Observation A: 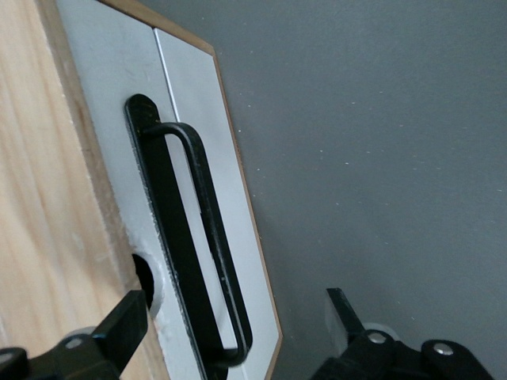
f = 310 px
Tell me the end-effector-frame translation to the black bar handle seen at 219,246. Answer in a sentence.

You'd move 0.5 inches to the left, 1.0 inches up and 1.2 inches forward.

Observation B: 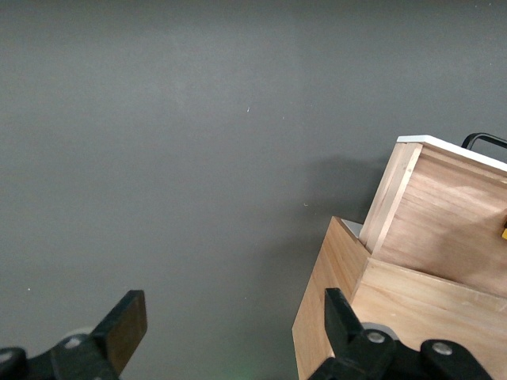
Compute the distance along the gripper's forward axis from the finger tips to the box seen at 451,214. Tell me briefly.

Roughly 11.7 inches ahead of the tips.

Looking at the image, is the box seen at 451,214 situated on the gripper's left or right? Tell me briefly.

Right for the box seen at 451,214.

